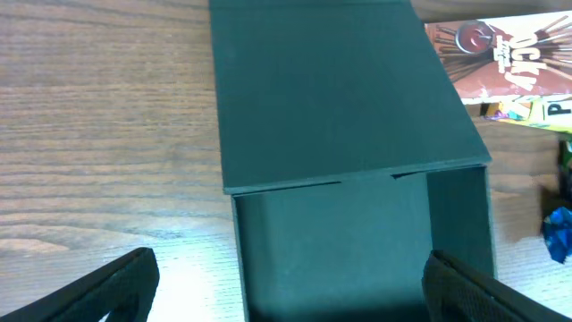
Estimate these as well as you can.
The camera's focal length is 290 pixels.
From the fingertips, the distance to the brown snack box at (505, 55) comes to 31.5 centimeters.
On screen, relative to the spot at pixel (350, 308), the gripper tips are higher.
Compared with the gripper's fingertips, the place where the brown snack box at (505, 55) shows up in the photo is higher.
